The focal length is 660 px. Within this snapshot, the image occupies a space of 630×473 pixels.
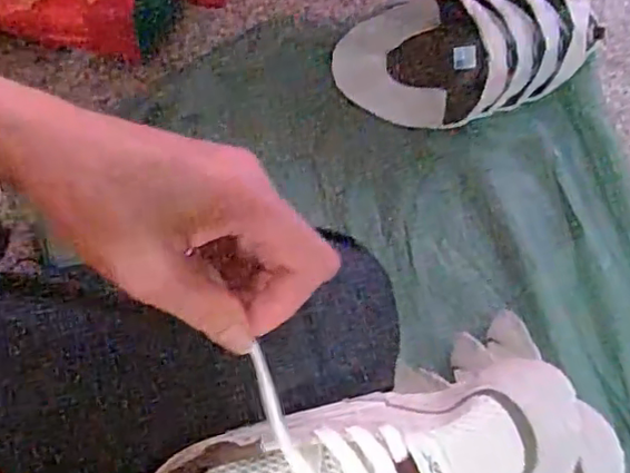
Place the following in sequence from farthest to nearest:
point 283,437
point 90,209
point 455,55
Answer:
point 455,55, point 283,437, point 90,209

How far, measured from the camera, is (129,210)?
0.24 m

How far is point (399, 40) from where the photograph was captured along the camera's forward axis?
87.0 cm

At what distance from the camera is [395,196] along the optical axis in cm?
84.1

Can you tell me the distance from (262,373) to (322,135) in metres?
0.62

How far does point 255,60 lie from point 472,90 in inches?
11.52

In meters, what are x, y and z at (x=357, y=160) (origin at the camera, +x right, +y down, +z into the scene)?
(0.055, -0.098, 0.868)

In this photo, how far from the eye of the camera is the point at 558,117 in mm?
857

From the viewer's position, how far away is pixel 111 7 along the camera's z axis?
35.79 inches

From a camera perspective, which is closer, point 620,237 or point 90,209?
point 90,209

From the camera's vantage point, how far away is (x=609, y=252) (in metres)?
0.79

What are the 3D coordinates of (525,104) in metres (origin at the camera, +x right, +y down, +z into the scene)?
(0.264, -0.166, 0.850)

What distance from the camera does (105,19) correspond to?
920 mm

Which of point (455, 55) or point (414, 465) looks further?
point (455, 55)

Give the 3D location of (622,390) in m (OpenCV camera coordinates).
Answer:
(0.337, 0.169, 0.743)

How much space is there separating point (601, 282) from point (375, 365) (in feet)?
1.61

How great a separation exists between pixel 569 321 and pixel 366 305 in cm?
46.2

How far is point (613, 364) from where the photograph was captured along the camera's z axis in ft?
2.46

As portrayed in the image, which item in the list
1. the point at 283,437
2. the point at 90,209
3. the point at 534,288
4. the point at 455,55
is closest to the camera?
the point at 90,209

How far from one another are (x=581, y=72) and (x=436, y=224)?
0.29 meters

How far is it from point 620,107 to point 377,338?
0.66 metres

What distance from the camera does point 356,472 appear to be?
30.4cm

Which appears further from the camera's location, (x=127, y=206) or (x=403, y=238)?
(x=403, y=238)
